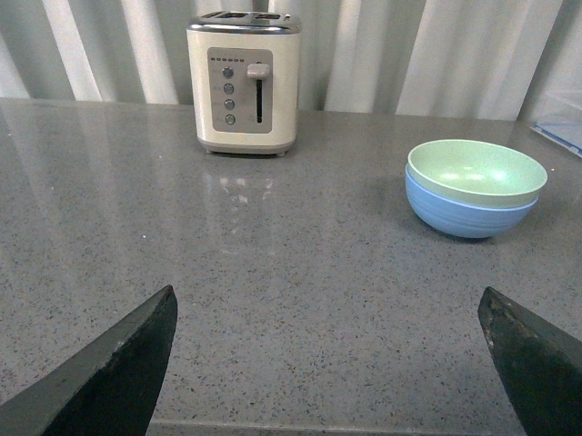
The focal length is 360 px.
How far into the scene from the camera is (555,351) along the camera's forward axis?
0.246 ft

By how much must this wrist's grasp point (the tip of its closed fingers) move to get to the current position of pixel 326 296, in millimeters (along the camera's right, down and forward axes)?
(21, 42, 210)

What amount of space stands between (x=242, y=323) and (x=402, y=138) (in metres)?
0.508

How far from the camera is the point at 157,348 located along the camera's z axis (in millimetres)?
87

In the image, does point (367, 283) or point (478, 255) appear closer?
point (367, 283)

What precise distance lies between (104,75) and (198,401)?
0.769m

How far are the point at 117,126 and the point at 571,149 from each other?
818 millimetres

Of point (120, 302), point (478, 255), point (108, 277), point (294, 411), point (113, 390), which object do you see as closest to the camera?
point (113, 390)

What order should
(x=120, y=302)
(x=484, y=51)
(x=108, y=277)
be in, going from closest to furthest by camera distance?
1. (x=120, y=302)
2. (x=108, y=277)
3. (x=484, y=51)

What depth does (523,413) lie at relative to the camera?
0.085 meters

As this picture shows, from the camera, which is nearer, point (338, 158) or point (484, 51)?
point (338, 158)

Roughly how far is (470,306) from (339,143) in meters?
0.388

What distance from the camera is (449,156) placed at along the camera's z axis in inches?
17.52

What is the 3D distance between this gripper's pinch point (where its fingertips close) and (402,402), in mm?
175

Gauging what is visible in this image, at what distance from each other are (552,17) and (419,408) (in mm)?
785

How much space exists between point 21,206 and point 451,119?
77.4cm

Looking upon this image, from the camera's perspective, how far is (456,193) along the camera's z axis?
34.2 centimetres

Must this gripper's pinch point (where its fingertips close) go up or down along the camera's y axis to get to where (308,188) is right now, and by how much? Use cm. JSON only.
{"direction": "up", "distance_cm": 6.7}

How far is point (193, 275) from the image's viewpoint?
328 millimetres

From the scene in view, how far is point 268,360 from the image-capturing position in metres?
0.257

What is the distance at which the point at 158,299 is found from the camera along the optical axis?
0.298 ft

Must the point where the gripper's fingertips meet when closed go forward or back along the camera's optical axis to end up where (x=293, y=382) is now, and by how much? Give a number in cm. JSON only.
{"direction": "forward", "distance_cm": 14.1}

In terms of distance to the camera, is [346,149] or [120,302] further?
[346,149]

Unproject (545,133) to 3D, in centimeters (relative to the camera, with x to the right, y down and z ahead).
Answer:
(49.8, -17.7, 70.3)

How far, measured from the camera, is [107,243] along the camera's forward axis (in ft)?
1.191

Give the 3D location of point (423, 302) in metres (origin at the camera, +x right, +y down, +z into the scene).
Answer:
(0.114, 0.068, 0.310)

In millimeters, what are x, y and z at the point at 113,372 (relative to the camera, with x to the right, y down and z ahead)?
(-34, 29, 70)
